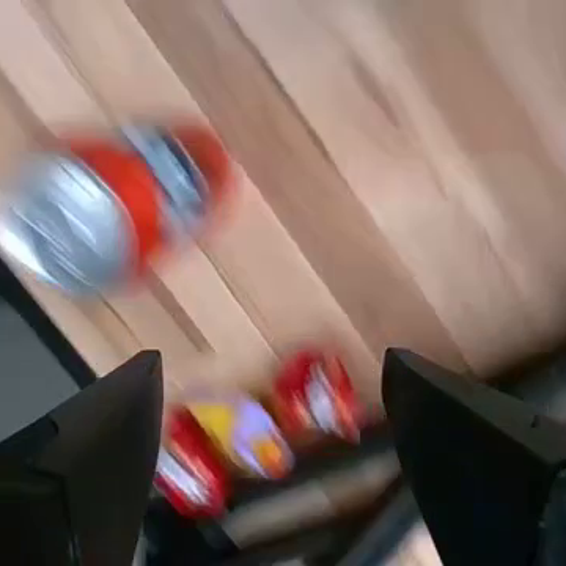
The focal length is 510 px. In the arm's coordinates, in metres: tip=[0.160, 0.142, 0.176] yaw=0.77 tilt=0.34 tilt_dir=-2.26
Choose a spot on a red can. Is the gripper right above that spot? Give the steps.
Red can: at (104, 198)
Spot straight below the gripper: (369, 191)
Gap right in the picture ≈ -0.081 m
Gap up in the picture ≈ 0.017 m
Picture right, in the arm's axes = (cos(yaw), sin(yaw)) = (cos(0.77), sin(0.77)) = (0.718, 0.696)
Picture up, in the arm's axes = (-sin(yaw), cos(yaw)) = (-0.696, 0.718)
Move = gap right × picture right + gap up × picture up = -0.081 × (0.718, 0.696) + 0.017 × (-0.696, 0.718) = (-0.070, -0.044) m
Target = tip + move = (0.160, 0.142) + (-0.070, -0.044) = (0.090, 0.098) m
Distance to move = √((-0.070)² + (-0.044)²) = 0.083 m
Lined up (within 0.02 m)? 0.083 ≥ 0.02, so no
